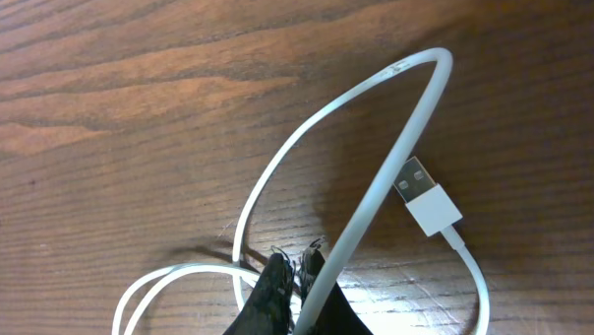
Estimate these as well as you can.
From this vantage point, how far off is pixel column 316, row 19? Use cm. about 12.6 centimetres
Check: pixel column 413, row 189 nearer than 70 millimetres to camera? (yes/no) no
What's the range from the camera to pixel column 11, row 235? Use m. about 0.181 metres
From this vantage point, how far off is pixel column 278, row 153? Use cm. about 13.1 centimetres
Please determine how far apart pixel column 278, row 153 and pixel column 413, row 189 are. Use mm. about 53 millimetres
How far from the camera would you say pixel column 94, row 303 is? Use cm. about 16.2 centimetres
